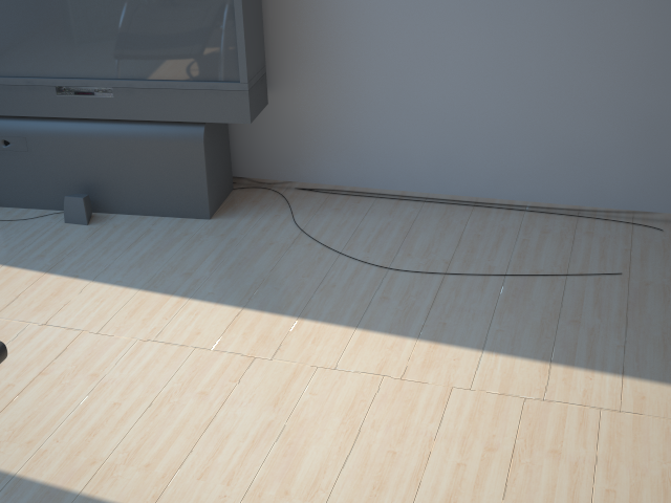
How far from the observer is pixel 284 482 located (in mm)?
2858

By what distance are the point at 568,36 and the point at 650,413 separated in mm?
1860

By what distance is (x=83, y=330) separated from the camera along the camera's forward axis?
12.2ft

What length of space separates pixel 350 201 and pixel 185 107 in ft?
3.20

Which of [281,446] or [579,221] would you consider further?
[579,221]

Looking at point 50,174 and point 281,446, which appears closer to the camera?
point 281,446

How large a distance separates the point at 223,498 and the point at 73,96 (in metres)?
2.51

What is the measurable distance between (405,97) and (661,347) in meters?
1.77

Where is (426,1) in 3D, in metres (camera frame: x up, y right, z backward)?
(1.15, 0.42, -4.35)

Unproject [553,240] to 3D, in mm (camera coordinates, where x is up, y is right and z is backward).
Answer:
(49, 996, -4328)

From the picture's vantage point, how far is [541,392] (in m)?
3.26

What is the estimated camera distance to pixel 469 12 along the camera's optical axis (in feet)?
14.2

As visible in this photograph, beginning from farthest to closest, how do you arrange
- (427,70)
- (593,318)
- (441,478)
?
1. (427,70)
2. (593,318)
3. (441,478)

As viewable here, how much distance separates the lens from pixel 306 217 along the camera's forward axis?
4.64m

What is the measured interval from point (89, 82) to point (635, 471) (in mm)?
3058

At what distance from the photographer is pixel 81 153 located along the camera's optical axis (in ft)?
15.3

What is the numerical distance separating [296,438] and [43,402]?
0.94 m

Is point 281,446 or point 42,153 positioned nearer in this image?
point 281,446

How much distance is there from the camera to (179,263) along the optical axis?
422 cm

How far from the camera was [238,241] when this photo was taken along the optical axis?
174 inches

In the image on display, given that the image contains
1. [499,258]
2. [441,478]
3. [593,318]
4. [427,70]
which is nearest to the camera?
[441,478]

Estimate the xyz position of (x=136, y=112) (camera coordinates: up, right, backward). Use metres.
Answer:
(0.68, -0.97, -4.52)

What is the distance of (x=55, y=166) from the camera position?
4712 millimetres
